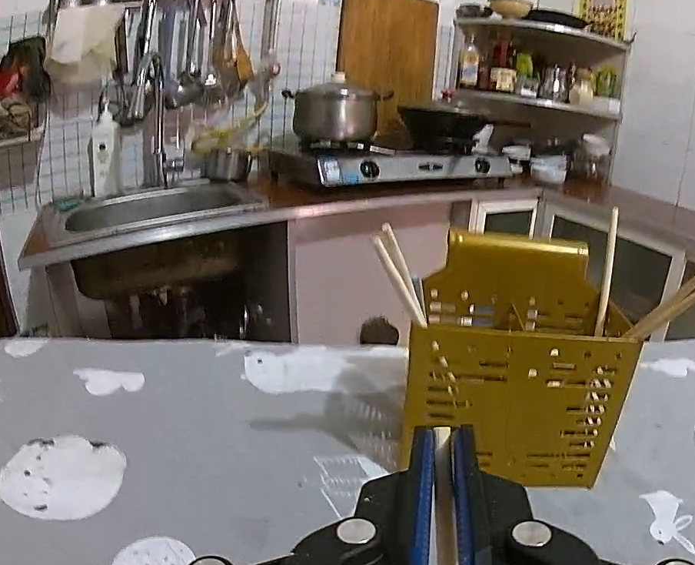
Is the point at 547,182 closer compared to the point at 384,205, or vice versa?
the point at 384,205

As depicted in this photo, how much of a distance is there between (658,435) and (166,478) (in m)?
0.417

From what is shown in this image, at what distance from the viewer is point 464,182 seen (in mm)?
1410

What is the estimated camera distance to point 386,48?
5.384 ft

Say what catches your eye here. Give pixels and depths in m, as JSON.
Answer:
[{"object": "grey patterned tablecloth", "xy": [135, 435], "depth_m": 0.357}]

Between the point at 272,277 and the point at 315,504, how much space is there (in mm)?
945

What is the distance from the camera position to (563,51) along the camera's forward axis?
5.700 feet

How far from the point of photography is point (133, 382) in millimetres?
425

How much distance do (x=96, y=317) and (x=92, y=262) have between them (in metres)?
0.578

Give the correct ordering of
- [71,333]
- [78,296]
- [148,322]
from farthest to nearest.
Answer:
[148,322]
[78,296]
[71,333]

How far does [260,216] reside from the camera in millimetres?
1033

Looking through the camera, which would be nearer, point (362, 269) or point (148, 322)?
point (362, 269)

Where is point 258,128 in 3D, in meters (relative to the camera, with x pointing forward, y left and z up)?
(1.535, 0.313, 0.514)

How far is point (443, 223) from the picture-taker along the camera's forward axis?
1.408m

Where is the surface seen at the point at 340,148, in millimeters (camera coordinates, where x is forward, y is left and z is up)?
(1317, 27, 377)

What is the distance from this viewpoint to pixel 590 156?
1.747 m

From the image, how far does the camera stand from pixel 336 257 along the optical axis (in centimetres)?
122.8

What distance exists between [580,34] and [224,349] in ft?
5.951
